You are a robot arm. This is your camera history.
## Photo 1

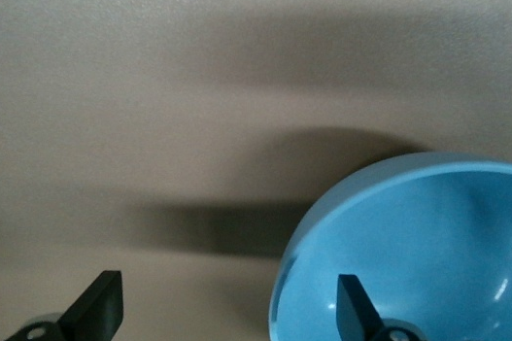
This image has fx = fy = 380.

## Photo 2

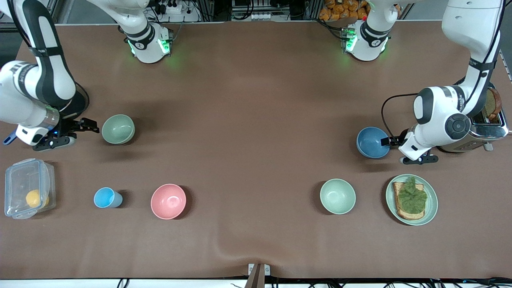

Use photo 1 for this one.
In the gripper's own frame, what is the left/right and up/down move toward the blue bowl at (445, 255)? Right 10.8 cm and up 0.7 cm
